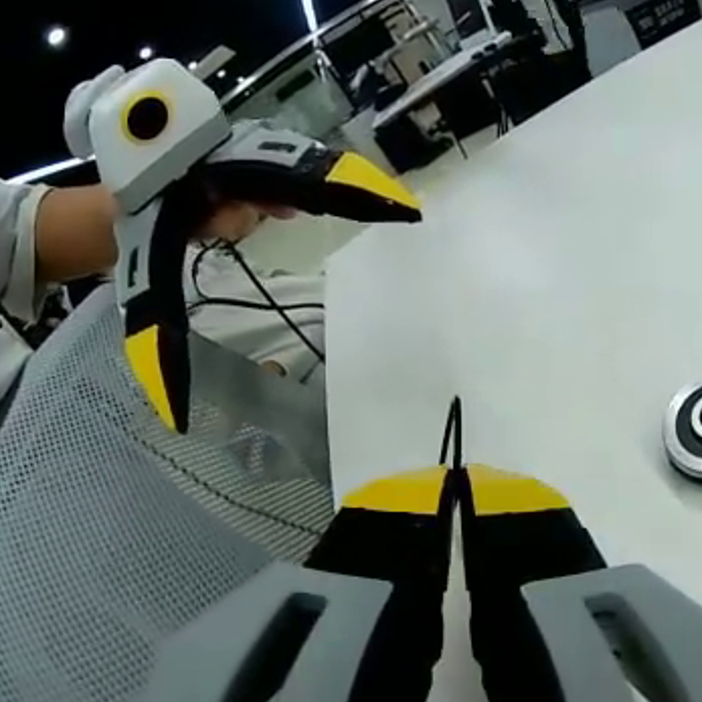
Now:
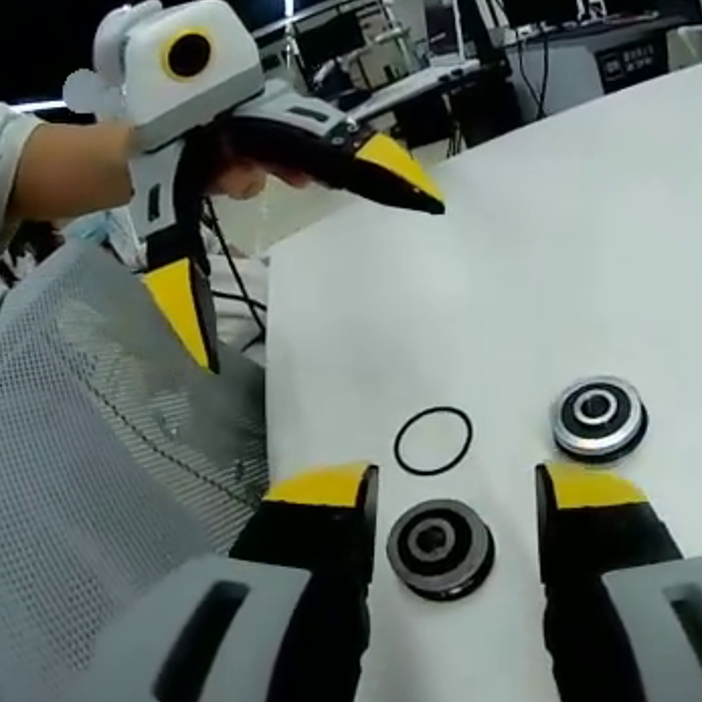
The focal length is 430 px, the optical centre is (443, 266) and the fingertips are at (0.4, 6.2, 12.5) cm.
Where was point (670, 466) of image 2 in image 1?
out of view
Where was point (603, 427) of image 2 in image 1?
out of view
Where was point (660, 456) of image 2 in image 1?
out of view
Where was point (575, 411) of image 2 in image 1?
[693, 423]
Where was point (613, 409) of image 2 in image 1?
out of view
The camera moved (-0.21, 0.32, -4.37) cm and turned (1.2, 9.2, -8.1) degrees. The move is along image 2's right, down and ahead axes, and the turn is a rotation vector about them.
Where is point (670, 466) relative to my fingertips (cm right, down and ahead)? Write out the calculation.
Match in image 1: out of view, so can't triangulate
Depth ~ 15.0 cm
Right of the camera ~ 9.6 cm
Down from the camera ~ 8.5 cm
From the fingertips = (right, down, depth) - fingertips = (9.6, 8.5, 15.0) - (0.4, 6.2, 12.5) = (9.2, 2.3, 2.5) cm
Between the fingers? no
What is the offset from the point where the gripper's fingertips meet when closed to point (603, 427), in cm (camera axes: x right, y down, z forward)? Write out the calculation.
Match in image 1: out of view, so can't triangulate
Depth ~ 16.3 cm
Right of the camera ~ 6.7 cm
Down from the camera ~ 6.8 cm
From the fingertips = (right, down, depth) - fingertips = (6.7, 6.8, 16.3) - (0.4, 6.2, 12.5) = (6.3, 0.6, 3.8) cm
Between the fingers? no
